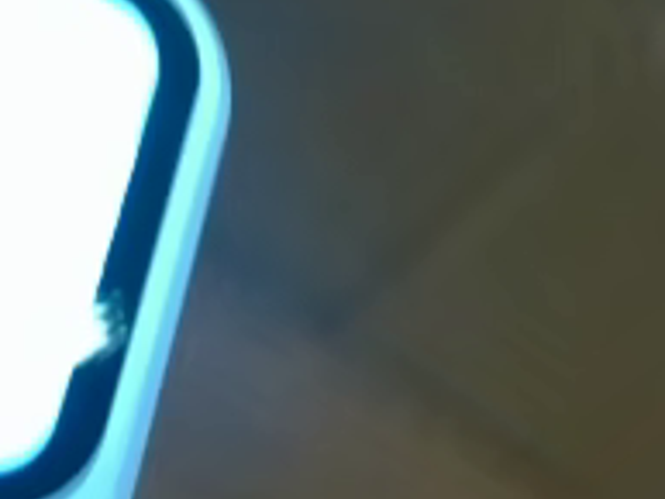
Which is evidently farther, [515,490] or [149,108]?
[515,490]

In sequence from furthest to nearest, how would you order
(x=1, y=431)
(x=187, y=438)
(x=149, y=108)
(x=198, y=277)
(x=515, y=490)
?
(x=515, y=490) > (x=198, y=277) > (x=187, y=438) > (x=149, y=108) > (x=1, y=431)

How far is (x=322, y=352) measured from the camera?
278mm

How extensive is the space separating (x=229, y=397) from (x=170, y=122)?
0.104 m

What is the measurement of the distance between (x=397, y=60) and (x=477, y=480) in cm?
10.7

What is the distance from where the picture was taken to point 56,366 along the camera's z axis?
0.141m

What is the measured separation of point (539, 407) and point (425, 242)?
5.9 cm

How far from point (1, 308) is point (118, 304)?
1.6 centimetres

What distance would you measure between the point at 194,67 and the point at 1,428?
0.205 feet

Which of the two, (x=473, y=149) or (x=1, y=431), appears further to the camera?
(x=473, y=149)

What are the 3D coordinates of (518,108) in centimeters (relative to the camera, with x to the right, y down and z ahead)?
(3.8, -3.0, 24.7)

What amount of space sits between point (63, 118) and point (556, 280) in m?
0.152

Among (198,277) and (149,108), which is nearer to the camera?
(149,108)

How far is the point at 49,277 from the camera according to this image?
0.471 ft

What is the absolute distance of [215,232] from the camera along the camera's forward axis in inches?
10.94

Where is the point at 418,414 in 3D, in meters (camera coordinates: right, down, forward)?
(0.020, 0.041, 0.286)

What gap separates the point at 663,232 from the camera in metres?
0.260

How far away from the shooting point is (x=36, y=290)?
0.466 feet

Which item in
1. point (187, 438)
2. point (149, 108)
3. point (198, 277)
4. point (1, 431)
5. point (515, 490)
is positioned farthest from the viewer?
point (515, 490)

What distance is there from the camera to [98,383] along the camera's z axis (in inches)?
5.63

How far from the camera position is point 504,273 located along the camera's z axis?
0.900 feet

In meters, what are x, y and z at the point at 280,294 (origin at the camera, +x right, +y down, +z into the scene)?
(-0.014, 0.011, 0.281)

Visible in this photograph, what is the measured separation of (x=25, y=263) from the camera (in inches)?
5.60
